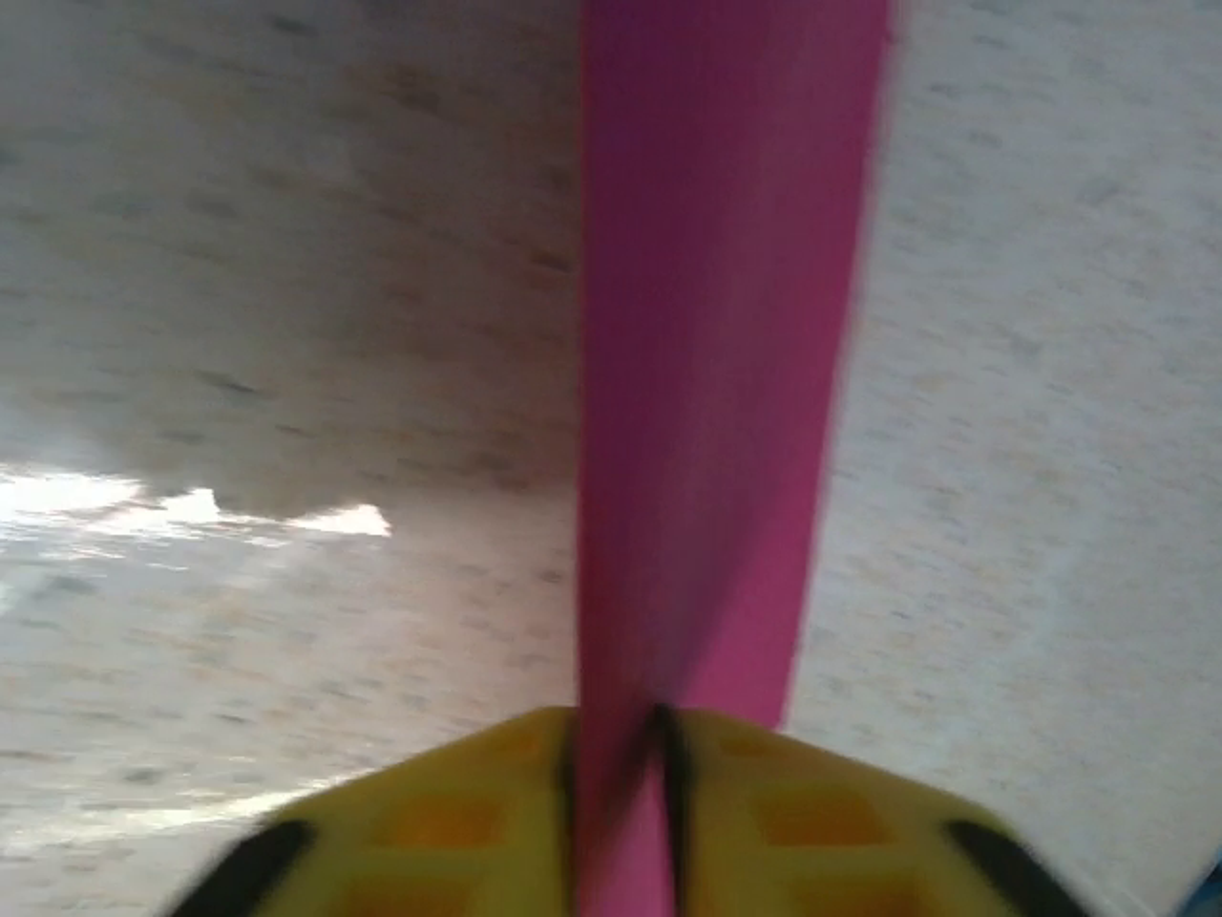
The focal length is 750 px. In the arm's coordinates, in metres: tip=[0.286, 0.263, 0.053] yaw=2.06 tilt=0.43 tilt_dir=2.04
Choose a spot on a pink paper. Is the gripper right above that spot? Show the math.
Pink paper: pixel (728, 106)
Where the gripper would land: (623, 741)
Gap right in the picture ~ 0.034 m
Gap up in the picture ~ 0.070 m
Picture right, in the arm's axes = (cos(yaw), sin(yaw)) = (cos(2.06), sin(2.06)) = (-0.470, 0.883)
Picture up, in the arm's axes = (-sin(yaw), cos(yaw)) = (-0.883, -0.470)
Move = gap right * picture right + gap up * picture up = 0.034 * (-0.470, 0.883) + 0.070 * (-0.883, -0.470) = (-0.078, -0.003) m
New position = tip + move = (0.286, 0.263) + (-0.078, -0.003) = (0.208, 0.260) m
Distance to move = sqrt((-0.078)**2 + (-0.003)**2) = 0.078 m
Lined up (within 0.02 m)? 0.078 >= 0.02, so no
